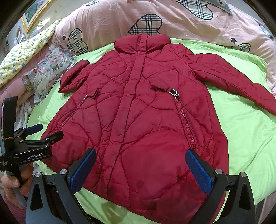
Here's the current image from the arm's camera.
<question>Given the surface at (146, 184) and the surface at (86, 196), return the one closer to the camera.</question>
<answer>the surface at (146, 184)</answer>
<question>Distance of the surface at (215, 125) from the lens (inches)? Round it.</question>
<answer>7 inches</answer>
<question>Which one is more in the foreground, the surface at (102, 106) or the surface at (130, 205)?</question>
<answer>the surface at (130, 205)</answer>
